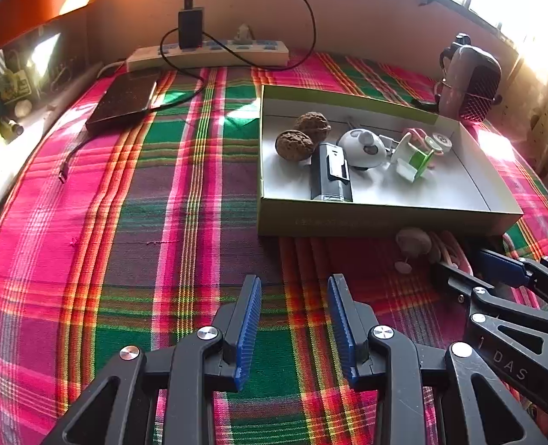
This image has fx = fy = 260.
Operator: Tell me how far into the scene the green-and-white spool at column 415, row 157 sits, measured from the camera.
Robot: 0.205 m
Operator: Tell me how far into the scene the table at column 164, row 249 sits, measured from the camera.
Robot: 0.156 m
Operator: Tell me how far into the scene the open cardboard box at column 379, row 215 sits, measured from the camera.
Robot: 0.152 m
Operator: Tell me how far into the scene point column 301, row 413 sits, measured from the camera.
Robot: 0.106 m
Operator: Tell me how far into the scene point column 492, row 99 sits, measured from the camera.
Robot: 0.283 m
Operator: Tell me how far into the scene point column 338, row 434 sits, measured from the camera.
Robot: 0.099 m
